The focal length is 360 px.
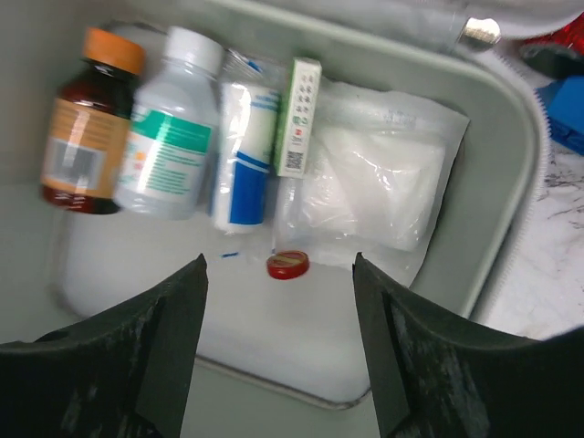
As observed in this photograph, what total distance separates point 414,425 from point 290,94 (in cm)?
14.5

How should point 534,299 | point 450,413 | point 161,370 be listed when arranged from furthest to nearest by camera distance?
point 534,299 > point 161,370 > point 450,413

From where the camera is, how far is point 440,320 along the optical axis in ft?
0.271

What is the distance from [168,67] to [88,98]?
4.5cm

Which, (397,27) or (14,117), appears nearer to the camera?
(397,27)

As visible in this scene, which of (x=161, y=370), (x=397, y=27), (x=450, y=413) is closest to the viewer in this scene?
(x=450, y=413)

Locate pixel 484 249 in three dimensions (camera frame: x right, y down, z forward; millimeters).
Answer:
(84, 13, 158)

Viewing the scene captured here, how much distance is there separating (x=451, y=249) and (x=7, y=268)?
245mm

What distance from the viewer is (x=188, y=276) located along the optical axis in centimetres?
12.5

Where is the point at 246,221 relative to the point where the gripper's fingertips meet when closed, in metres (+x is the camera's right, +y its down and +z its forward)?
(-0.021, -0.019, 0.052)

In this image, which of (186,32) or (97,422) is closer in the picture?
(97,422)

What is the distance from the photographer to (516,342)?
0.216 feet

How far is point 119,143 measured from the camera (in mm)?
194

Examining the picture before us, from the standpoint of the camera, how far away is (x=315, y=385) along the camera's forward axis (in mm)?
243

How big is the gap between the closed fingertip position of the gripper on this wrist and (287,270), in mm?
70

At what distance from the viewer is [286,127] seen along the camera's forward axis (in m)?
0.176

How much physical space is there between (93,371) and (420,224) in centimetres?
17.0

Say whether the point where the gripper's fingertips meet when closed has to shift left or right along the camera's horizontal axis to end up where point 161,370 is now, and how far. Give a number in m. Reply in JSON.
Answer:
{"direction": "left", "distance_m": 0.030}

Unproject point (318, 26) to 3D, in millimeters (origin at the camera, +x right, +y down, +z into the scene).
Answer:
(10, -76, 139)

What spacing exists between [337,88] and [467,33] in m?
0.081

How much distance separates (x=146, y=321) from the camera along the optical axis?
8.9 cm

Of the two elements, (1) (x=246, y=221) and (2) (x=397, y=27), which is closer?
(2) (x=397, y=27)

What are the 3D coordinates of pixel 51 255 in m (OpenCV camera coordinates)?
(-0.157, 0.022, 0.230)

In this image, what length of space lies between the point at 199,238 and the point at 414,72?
6.29 inches

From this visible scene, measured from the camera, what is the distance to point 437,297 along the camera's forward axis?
19.7 cm

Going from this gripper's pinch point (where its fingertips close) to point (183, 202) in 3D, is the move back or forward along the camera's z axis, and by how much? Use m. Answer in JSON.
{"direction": "forward", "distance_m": 0.048}

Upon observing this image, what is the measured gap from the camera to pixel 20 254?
0.203 m
